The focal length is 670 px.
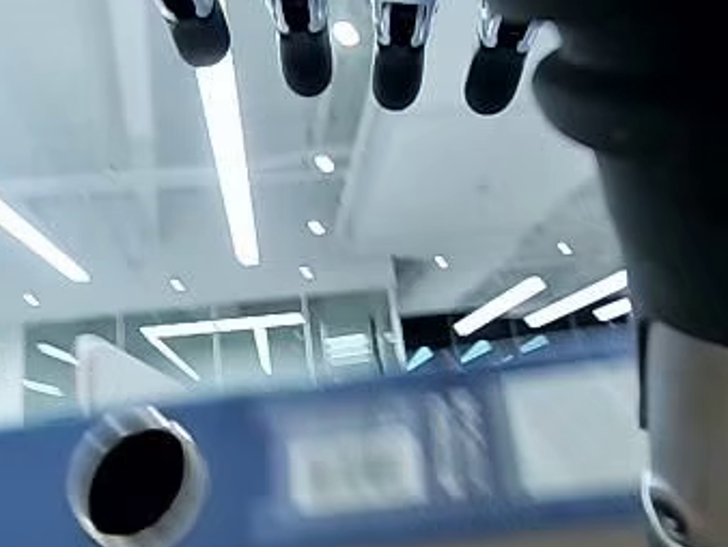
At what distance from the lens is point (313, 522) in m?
0.150

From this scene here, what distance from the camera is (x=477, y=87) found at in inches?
6.64

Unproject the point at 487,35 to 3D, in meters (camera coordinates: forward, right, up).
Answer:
(0.162, 0.030, 0.058)

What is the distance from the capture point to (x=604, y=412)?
14.4 centimetres

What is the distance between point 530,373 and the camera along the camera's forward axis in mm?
148

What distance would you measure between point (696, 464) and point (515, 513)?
7.5cm

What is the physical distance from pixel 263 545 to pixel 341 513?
19 millimetres

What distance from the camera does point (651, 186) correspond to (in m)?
0.060

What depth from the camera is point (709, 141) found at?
2.12 inches

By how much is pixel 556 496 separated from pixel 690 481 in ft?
0.225

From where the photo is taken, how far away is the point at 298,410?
0.154 meters

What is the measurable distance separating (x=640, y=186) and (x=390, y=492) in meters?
0.105

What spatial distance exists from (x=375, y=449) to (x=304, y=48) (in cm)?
10.2

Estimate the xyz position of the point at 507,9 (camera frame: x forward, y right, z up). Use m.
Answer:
(0.060, 0.013, 0.024)

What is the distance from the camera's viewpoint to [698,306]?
6.5 cm

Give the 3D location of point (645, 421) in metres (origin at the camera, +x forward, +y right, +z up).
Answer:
(0.084, 0.034, -0.018)

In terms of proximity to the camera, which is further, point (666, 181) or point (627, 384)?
point (627, 384)

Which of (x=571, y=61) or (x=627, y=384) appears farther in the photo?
(x=627, y=384)

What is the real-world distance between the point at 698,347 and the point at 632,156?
0.022 meters

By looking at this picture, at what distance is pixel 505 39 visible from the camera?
15.9cm
